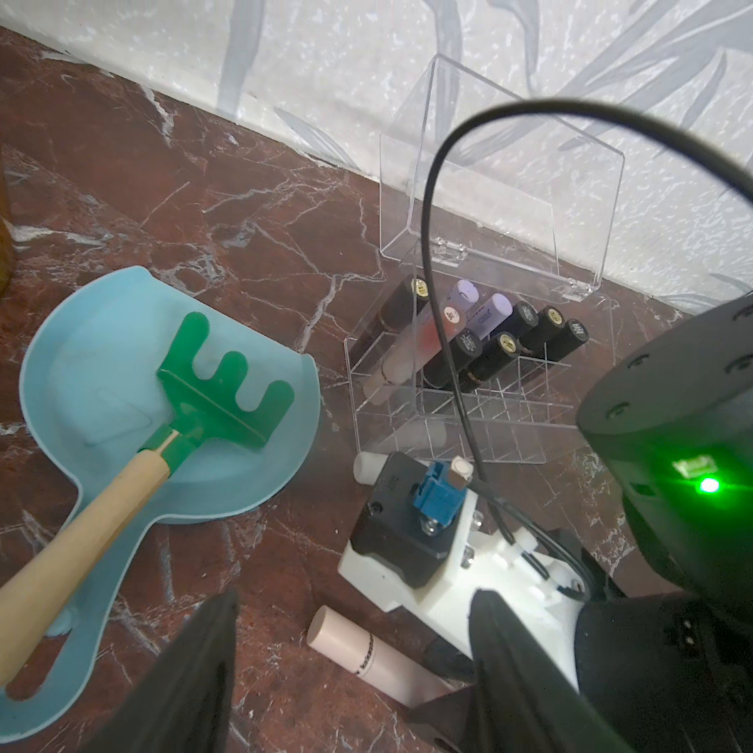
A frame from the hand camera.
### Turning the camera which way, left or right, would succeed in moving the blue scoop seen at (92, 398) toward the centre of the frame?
left

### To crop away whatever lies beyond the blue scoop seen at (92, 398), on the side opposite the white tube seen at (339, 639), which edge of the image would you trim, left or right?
left

